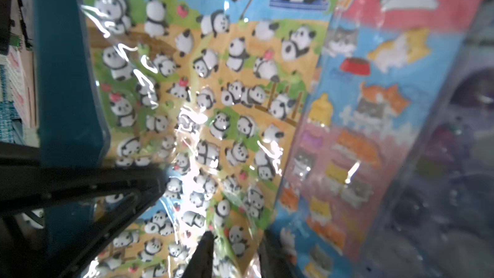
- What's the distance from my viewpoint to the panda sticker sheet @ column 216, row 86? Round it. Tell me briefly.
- Maybe 9 cm.
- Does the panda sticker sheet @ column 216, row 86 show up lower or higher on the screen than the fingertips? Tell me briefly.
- The panda sticker sheet @ column 216, row 86 is higher in the shot.
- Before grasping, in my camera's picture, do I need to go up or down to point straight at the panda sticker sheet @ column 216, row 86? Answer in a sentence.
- Go up to aim at the panda sticker sheet @ column 216, row 86.
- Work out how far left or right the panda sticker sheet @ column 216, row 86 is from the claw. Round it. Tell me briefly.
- Maybe 1 cm left.
